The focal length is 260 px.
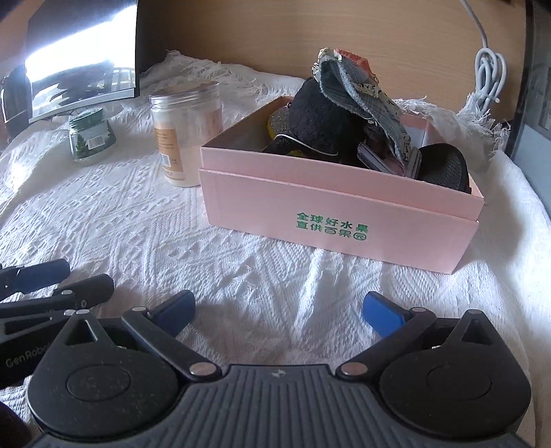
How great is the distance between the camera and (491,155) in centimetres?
24.3

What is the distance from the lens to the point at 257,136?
0.238 m

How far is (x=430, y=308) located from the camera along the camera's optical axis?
0.467 ft

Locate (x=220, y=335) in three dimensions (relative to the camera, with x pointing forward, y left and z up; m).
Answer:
(0.131, 0.034, -0.057)

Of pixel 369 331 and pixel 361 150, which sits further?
pixel 361 150

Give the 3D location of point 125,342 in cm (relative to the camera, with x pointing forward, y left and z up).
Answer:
(7.2, 5.5, -3.9)

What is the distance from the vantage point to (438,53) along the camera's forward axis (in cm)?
23.6

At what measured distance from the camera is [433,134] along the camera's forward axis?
0.226m

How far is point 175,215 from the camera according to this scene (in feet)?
0.713

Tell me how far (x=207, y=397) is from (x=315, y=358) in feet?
0.293

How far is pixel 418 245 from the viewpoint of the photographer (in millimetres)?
154

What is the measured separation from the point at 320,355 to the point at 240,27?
45.8 centimetres

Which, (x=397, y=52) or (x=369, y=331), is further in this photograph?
(x=397, y=52)

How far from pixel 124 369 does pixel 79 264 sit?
0.176 meters

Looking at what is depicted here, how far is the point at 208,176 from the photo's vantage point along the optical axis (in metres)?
0.172

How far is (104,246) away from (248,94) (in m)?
0.291

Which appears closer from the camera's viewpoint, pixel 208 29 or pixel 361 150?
pixel 361 150

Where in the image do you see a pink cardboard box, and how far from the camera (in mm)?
(330,213), 161 mm
